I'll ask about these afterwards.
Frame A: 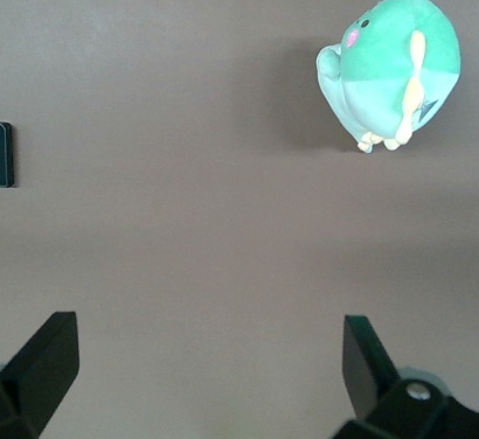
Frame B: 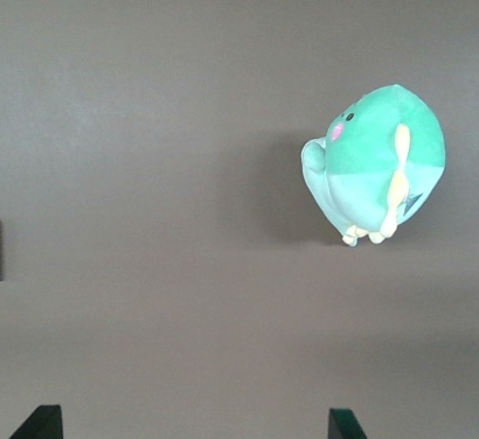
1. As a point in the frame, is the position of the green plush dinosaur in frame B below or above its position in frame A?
below
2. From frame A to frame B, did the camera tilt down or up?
up
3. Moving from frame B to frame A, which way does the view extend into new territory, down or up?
down
